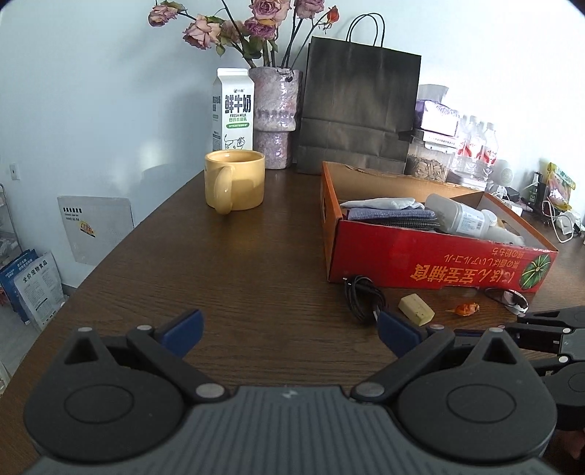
Please determine whether the yellow mug at (235,180) is closer to the camera than the milk carton at (232,110).
[1] No [2] Yes

[2]

Please tell me the depth of the black paper bag at (359,110) as seen from the camera.
[1] 209 centimeters [2] 28 centimeters [3] 54 centimeters [4] 107 centimeters

[3]

How much larger is the depth of the box at (438,259) than that of pixel (244,351)?
[1] 1 centimeter [2] 5 centimeters [3] 2 centimeters

[2]

Is pixel (376,37) more remote from the camera than pixel (168,417)?
[1] Yes [2] No

[1]

which one is more distant pixel (63,272) or pixel (200,287)
[1] pixel (200,287) [2] pixel (63,272)

[2]

What's the depth of pixel (424,247) in this frame?
[1] 96 centimeters [2] 61 centimeters [3] 24 centimeters [4] 38 centimeters

[3]

Work out how far pixel (91,290) is from the camera's viewpoint.
[1] 35 centimeters [2] 15 centimeters [3] 23 centimeters

[3]

Estimate the real-world distance between the black paper bag at (359,110) and the yellow mug at (235,180).
[1] 35 centimeters [2] 130 centimeters [3] 68 centimeters [4] 248 centimeters

[1]

